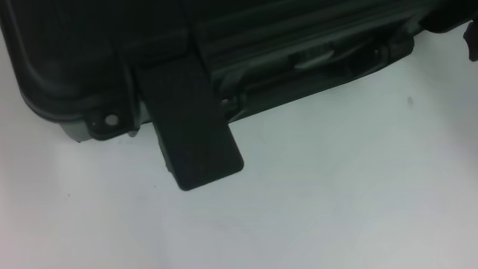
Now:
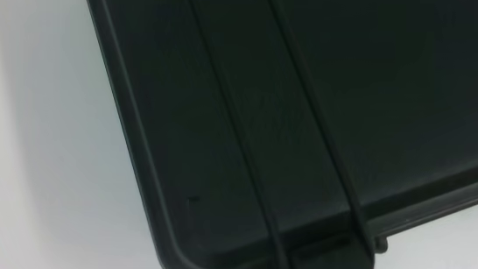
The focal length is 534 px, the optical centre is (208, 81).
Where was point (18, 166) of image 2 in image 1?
out of view
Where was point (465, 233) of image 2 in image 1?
[330, 109]
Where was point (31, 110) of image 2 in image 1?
out of view
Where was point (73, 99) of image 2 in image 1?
out of view
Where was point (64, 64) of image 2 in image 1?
out of view
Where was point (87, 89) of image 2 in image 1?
out of view
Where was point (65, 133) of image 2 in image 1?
out of view
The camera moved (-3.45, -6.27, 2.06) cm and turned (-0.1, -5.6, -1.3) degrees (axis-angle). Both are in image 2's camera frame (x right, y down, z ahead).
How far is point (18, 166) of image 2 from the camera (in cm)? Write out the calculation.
Same point in image 1: out of view, so can't triangulate
Depth ≈ 30.7 cm
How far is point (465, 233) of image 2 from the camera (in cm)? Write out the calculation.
Same point in image 1: (330, 109)
Lens distortion: small
Corrected for the turn = (330, 109) rotated by (0.1, 5.6, 1.3) degrees = (386, 112)
Parallax in y = 112 - 233 = -121 px
Pixels from centre = 112 - 81 = 31 px
Depth = (focal length * move down - pixels from centre * move ahead) / parallax = (534 * (-6.27) - 31 * 2.06) / (-121) = (-3348.18 - 63.86) / (-121) = -3412.04 / (-121) = 28.2 cm
